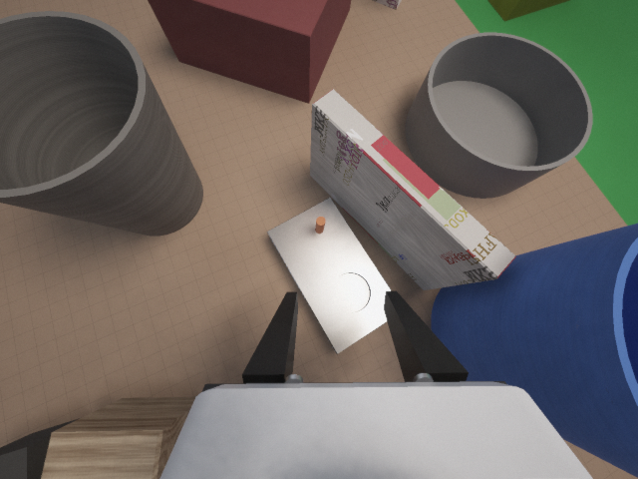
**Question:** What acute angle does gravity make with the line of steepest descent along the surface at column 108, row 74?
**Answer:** 8°

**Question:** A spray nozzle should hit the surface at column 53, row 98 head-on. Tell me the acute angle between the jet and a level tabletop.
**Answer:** 8°

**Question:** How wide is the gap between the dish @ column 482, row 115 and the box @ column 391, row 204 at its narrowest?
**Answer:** 6 cm

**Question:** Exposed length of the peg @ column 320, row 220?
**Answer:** 2 cm

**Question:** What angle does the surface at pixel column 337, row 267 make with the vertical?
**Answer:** 90°

